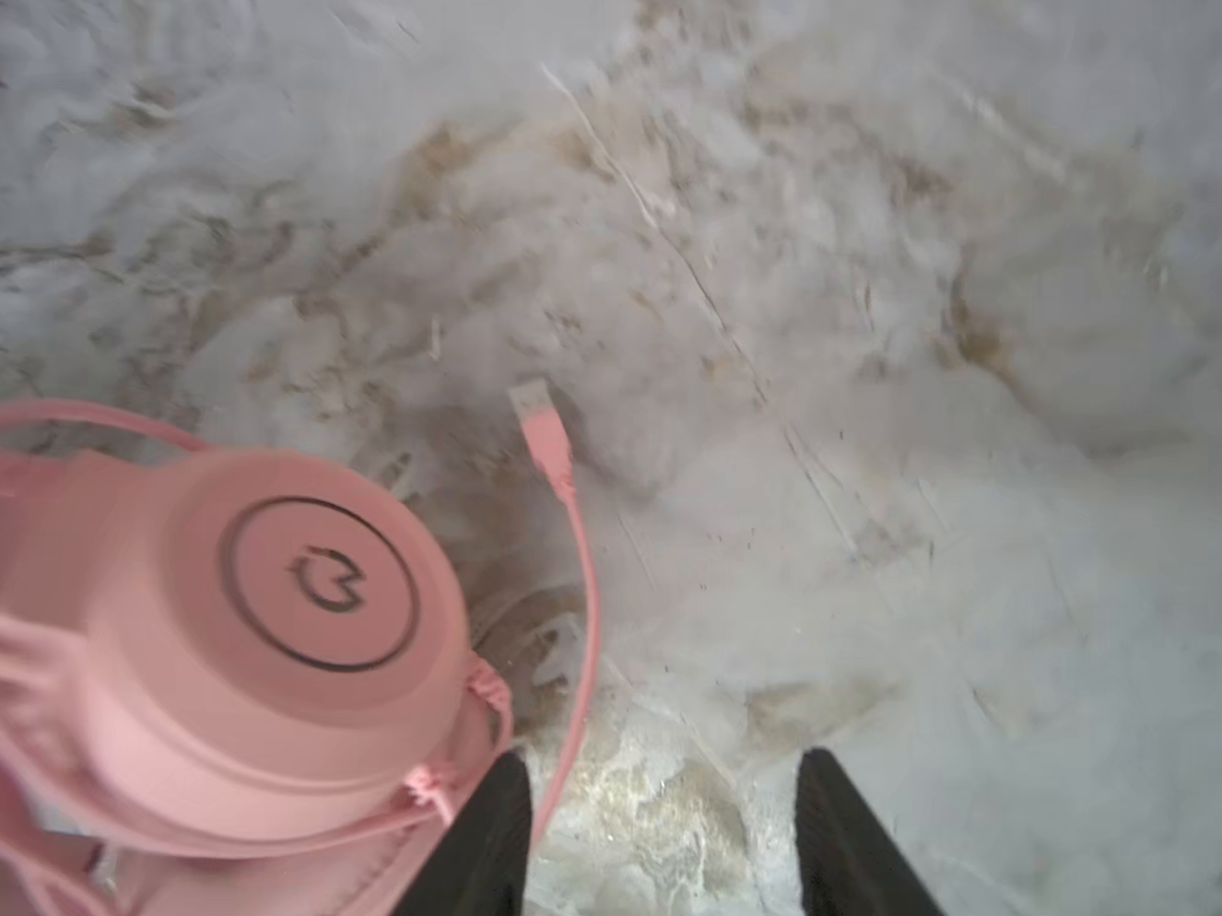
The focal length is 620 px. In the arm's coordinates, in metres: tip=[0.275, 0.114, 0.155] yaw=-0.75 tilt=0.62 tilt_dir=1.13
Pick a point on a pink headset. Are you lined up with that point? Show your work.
Pink headset: at (170, 652)
Where the gripper would land if lowered vertically: (739, 621)
Gap right in the picture ≈ -0.099 m
Gap up in the picture ≈ 0.014 m, ignoring height (the point only appears below the landing spot because of the viewpoint)
Picture right, in the arm's axes = (cos(yaw), sin(yaw)) = (cos(-0.75), sin(-0.75)) = (0.732, -0.682)
Picture up, in the arm's axes = (-sin(yaw), cos(yaw)) = (0.682, 0.732)
Move = gap right × picture right + gap up × picture up = -0.099 × (0.732, -0.682) + 0.014 × (0.682, 0.732) = (-0.063, 0.078) m
Goal = tip + move = (0.275, 0.114) + (-0.063, 0.078) = (0.212, 0.192) m
Length of the move = √((-0.063)² + 0.078²) = 0.100 m
Lined up (within 0.02 m)? 0.100 ≥ 0.02, so no
